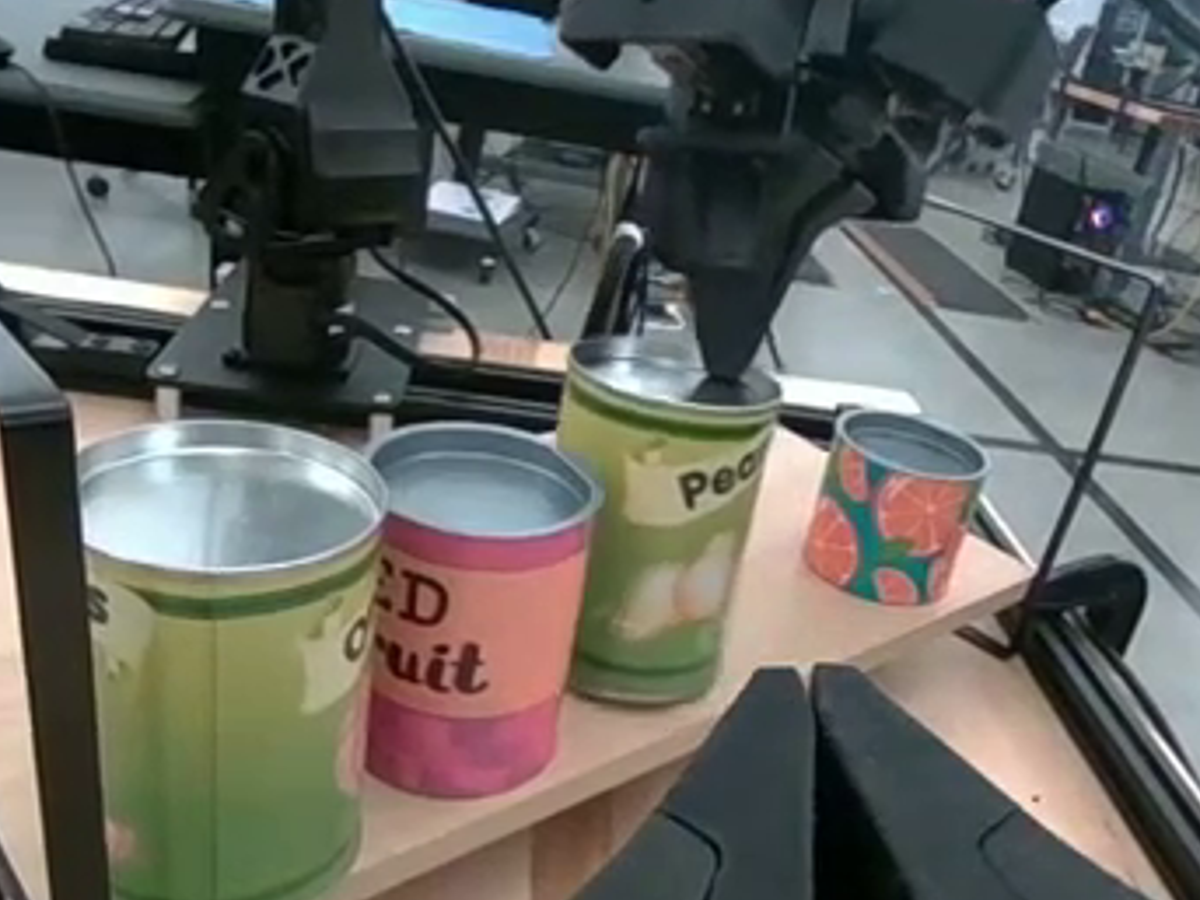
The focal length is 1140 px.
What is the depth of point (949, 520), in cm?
44.7
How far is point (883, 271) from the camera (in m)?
4.525
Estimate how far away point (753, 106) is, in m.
0.340
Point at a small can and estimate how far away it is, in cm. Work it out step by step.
Position in the image: (495, 502)
Opposite edges: (482, 797), (486, 429)
Apparent span = √((486 − 482)² + (797 − 429)²) = 368 px
Actual span ≈ 10.3 cm
Depth = focal length × actual span ÷ apparent span = 1140 × 10.3 ÷ 368 = 31.9 cm
